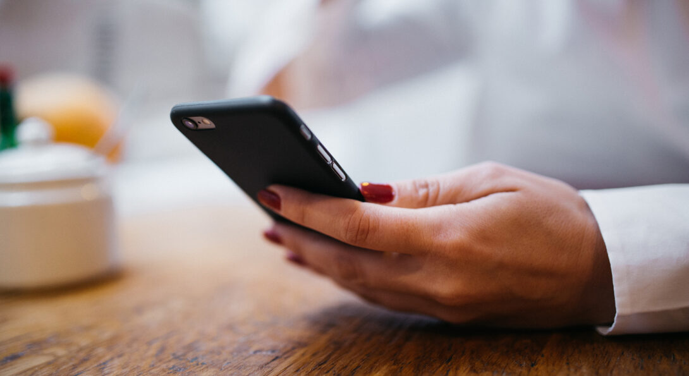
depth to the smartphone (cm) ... 24.0
